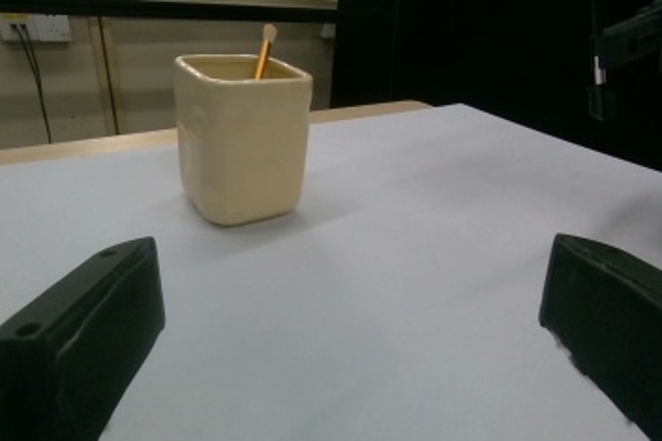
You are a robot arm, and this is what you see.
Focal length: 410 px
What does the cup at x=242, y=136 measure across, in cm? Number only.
9.3

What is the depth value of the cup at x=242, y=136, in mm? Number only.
269

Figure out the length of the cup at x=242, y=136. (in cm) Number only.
13.5

